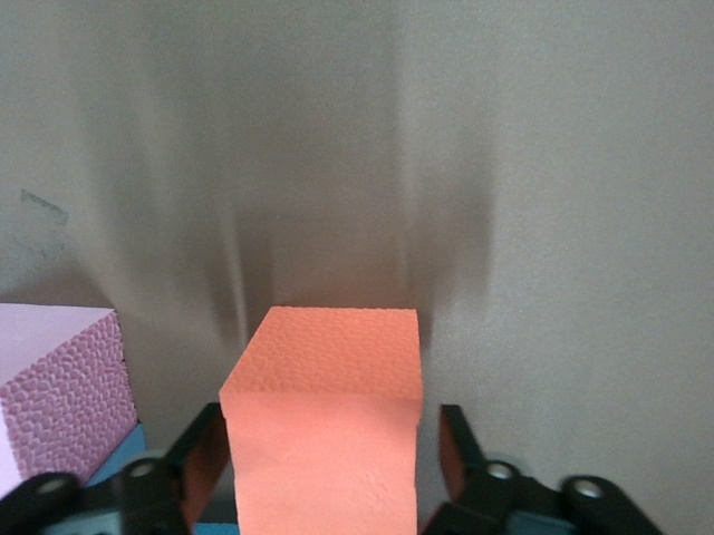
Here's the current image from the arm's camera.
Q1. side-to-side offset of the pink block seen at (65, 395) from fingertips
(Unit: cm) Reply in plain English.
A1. The TCP must translate sideways to align with the pink block seen at (65, 395), by 10.0 centimetres to the left.

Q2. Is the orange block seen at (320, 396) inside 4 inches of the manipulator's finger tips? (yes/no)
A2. Yes

